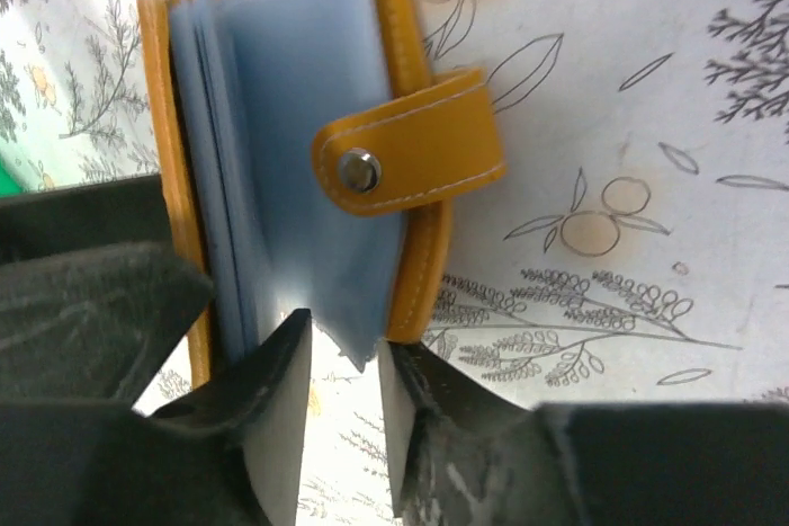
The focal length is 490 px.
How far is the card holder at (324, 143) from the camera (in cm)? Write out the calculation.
Actual size ≈ 7.1 cm
Opposite edges: (165, 193), (500, 142)
Apparent size = √((500 − 165)² + (193 − 142)²) = 339 px
Depth = focal length × actual size / apparent size = 490 × 7.1 / 339 = 10.3 cm
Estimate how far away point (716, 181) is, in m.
0.087
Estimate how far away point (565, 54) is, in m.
0.091
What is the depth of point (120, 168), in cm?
20.0
